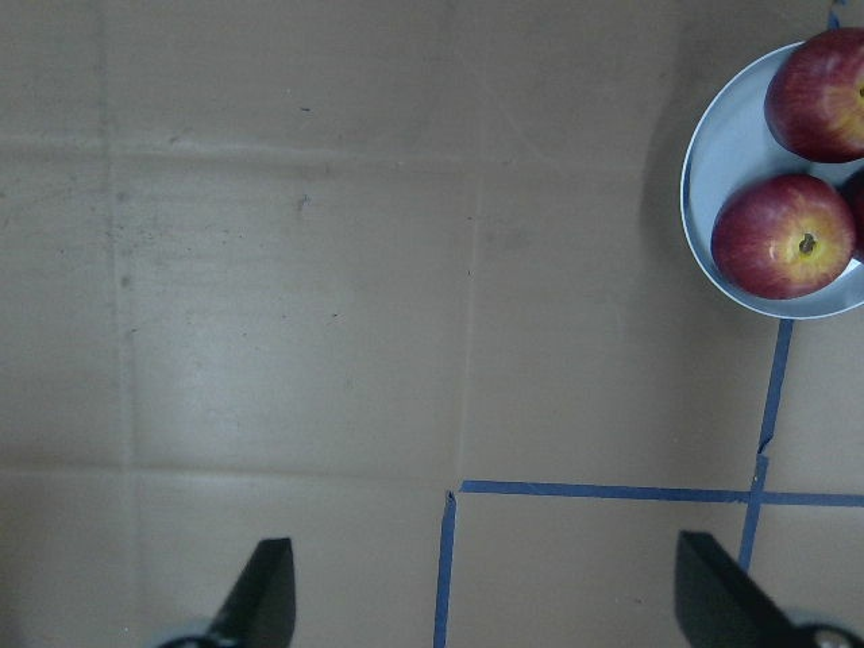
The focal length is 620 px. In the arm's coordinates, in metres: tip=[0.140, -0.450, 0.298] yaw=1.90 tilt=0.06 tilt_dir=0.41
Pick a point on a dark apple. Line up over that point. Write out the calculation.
Dark apple: pixel (785, 230)
Going straight down, the gripper lands at: (450, 343)
Error right in the picture ≈ 0.199 m
Error up in the picture ≈ 0.079 m
Picture right, in the arm's axes = (cos(yaw), sin(yaw)) = (cos(1.90), sin(1.90)) = (-0.323, 0.946)
Picture up, in the arm's axes = (-sin(yaw), cos(yaw)) = (-0.946, -0.323)
Move = error right × picture right + error up × picture up = 0.199 × (-0.323, 0.946) + 0.079 × (-0.946, -0.323) = (-0.139, 0.163) m
New position = tip + move = (0.140, -0.450) + (-0.139, 0.163) = (0.001, -0.287) m
Length of the move = √((-0.139)² + 0.163²) = 0.214 m
Lined up to begin with (within 0.02 m)? 0.214 ≥ 0.02, so no
